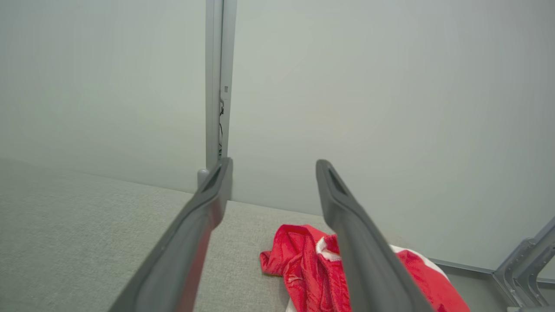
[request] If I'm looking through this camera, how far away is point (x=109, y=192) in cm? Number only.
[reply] 35.3
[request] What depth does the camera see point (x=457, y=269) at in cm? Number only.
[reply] 73.3
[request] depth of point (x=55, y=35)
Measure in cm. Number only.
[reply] 50.6
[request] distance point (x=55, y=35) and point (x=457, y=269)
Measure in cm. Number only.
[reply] 142.4
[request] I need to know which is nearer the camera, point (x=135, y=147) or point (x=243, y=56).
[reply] point (x=243, y=56)
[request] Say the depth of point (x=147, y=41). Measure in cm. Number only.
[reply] 50.3
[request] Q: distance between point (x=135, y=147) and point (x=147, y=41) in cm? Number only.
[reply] 30.2
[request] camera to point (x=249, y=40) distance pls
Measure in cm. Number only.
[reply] 49.2
